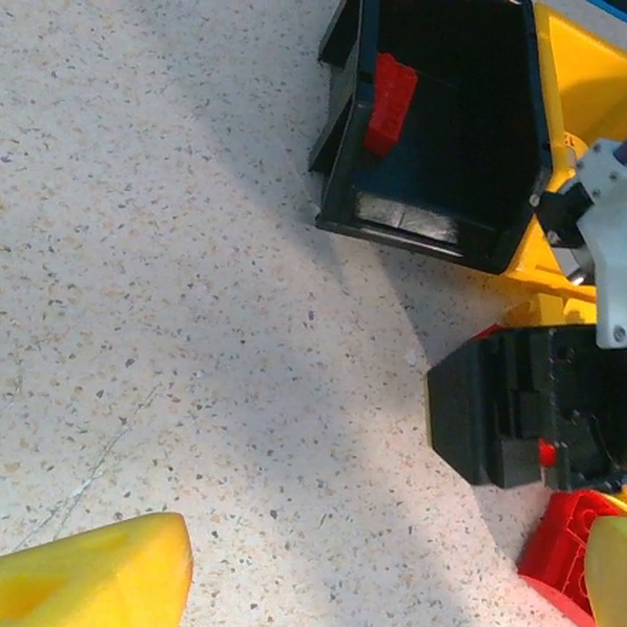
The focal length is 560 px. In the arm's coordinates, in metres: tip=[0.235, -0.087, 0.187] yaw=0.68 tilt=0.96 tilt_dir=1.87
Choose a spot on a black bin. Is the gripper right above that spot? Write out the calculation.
Black bin: pixel (436, 128)
Spot straight below the gripper: (198, 558)
Offset right in the picture ≈ 0.126 m
Offset up in the picture ≈ 0.286 m
Picture right, in the arm's axes = (cos(yaw), sin(yaw)) = (cos(0.68), sin(0.68)) = (0.778, 0.629)
Picture up, in the arm's axes = (-sin(yaw), cos(yaw)) = (-0.629, 0.778)
Move = offset right × picture right + offset up × picture up = 0.126 × (0.778, 0.629) + 0.286 × (-0.629, 0.778) = (-0.082, 0.302) m
New position = tip + move = (0.235, -0.087) + (-0.082, 0.302) = (0.153, 0.215) m
Distance to move = √((-0.082)² + 0.302²) = 0.313 m
Lined up (within 0.02 m)? 0.313 ≥ 0.02, so no
